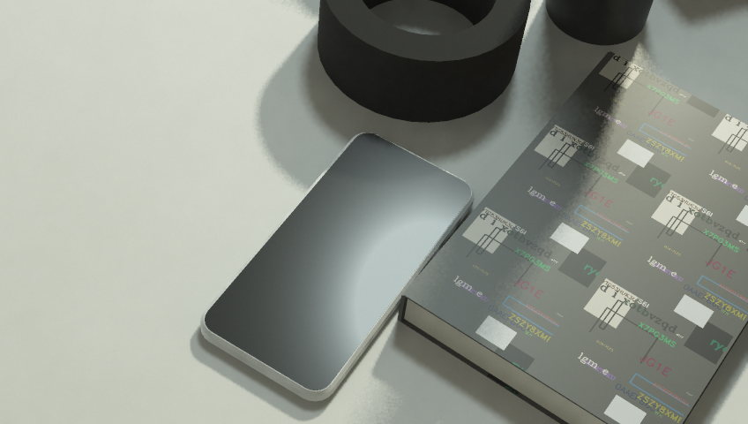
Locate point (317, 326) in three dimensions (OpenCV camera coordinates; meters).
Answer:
(-0.027, 0.054, 0.633)

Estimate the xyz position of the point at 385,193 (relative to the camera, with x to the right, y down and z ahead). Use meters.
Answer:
(0.006, -0.009, 0.683)

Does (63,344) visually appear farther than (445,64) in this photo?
No

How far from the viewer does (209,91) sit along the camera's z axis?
0.726m

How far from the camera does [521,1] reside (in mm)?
718

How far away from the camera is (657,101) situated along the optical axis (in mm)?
717

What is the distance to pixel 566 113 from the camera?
2.317 feet

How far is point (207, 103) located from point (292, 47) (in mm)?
63

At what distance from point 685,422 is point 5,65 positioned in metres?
0.399

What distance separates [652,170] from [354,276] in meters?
0.164

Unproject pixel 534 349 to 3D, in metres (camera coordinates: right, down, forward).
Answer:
(0.074, 0.063, 0.618)

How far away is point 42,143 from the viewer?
0.695 m

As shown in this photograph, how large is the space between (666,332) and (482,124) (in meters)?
0.163

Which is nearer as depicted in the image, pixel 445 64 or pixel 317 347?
pixel 317 347

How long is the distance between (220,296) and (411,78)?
0.155m

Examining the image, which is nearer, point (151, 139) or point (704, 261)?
point (704, 261)

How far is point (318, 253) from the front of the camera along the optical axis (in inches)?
25.90

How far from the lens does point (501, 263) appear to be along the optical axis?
2.116ft

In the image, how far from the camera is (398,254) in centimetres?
66.1

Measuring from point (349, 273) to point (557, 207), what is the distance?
10.9 centimetres

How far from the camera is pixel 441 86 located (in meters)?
0.703
